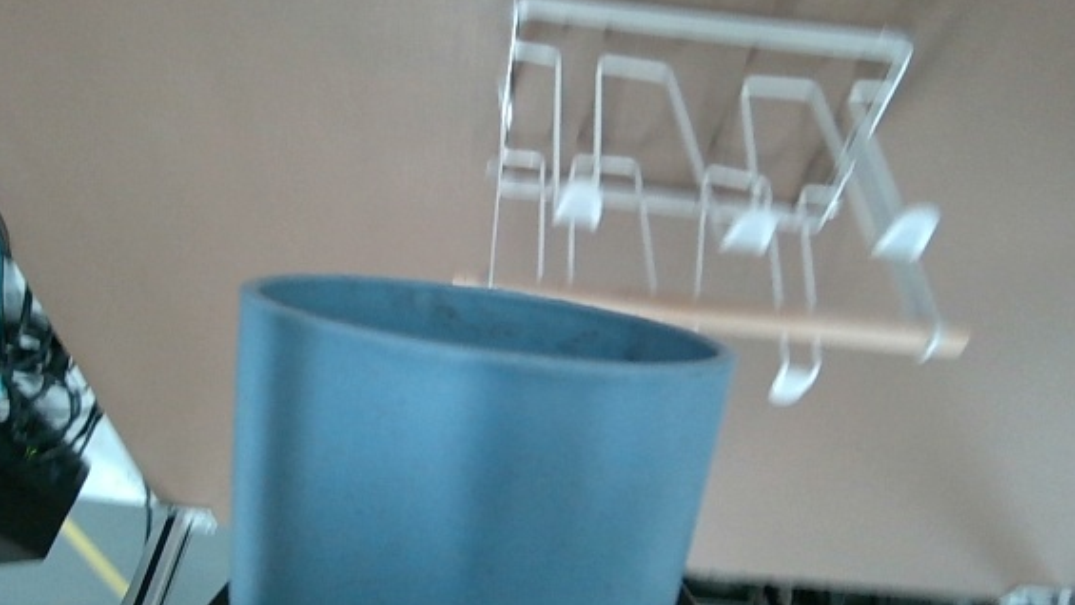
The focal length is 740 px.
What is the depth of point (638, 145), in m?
0.487
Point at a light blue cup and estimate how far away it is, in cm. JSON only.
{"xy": [470, 465], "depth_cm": 9.4}
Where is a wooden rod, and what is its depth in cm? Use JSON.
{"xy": [893, 337], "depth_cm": 35.3}
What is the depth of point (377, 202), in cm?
54.6
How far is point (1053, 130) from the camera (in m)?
0.458
